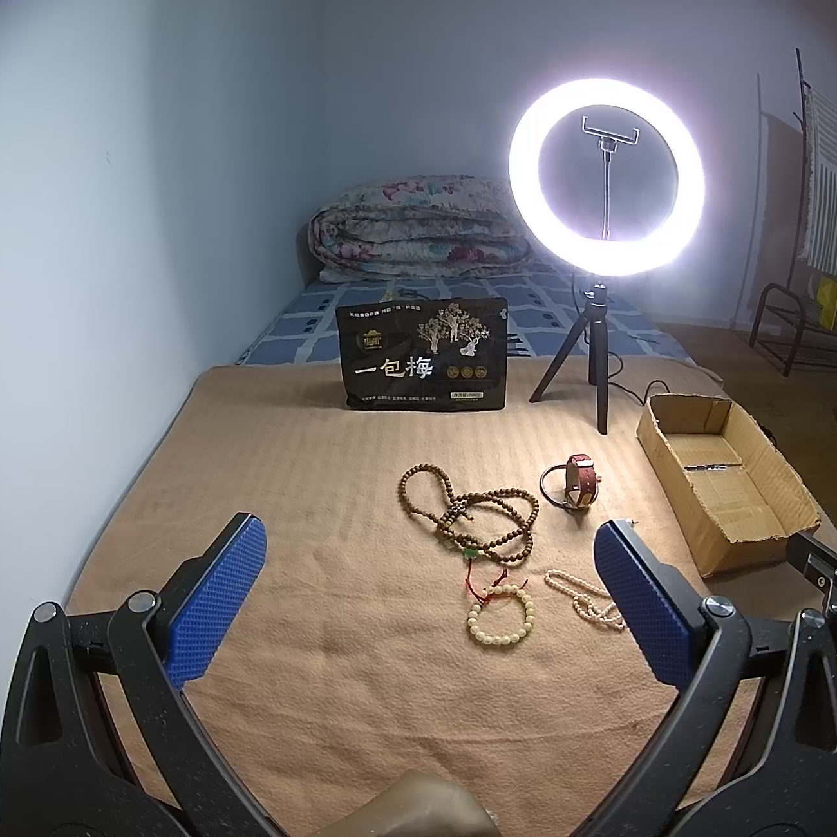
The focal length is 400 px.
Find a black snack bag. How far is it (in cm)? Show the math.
Position in the image: (436, 355)
Edges: (341, 356), (506, 353)
Span in the image = √((506 − 341)² + (356 − 353)²) = 165 px
Physical span ≈ 23.2 cm
Distance = focal length × physical span / span in the image = 400 × 23.2 / 165 = 56.2 cm
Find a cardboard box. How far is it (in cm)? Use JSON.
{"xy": [737, 498], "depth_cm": 37.7}
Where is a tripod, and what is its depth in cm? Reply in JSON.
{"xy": [593, 315], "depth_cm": 49.7}
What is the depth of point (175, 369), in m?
0.57
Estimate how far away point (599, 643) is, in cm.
26.9
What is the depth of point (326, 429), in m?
0.54
